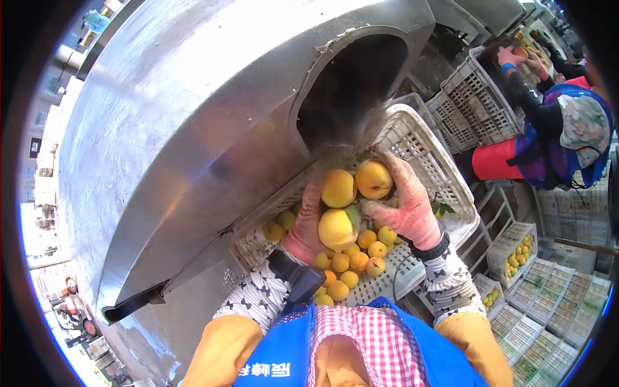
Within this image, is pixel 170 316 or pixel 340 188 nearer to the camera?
pixel 340 188

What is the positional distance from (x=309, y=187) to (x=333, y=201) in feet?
0.127

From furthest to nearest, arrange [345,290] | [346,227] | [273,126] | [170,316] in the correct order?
[170,316], [345,290], [346,227], [273,126]

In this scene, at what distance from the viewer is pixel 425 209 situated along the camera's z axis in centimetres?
25.9

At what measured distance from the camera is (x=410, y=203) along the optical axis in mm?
257

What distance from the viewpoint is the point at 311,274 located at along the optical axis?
0.942 ft

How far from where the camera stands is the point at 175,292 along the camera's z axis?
135.1 cm

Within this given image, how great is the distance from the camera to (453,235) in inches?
16.60

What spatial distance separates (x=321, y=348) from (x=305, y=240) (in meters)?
0.165

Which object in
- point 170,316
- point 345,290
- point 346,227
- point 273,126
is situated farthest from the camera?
point 170,316

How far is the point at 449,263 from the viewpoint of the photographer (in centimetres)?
26.9

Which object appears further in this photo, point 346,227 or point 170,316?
point 170,316

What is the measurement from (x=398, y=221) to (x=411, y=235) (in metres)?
0.034

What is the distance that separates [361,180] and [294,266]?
0.170 m

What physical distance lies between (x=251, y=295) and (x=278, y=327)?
79 mm

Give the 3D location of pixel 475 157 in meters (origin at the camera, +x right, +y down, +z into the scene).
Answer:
(0.687, -0.178, 0.689)

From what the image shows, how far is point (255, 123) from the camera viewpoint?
0.142 meters

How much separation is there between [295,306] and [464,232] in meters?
0.419

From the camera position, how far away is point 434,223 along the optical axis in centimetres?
27.3

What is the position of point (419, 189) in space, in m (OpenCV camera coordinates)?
(0.136, -0.010, 0.258)

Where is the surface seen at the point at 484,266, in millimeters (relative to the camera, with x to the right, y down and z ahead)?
(1442, 622, 1249)

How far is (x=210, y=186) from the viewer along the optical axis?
0.158 metres
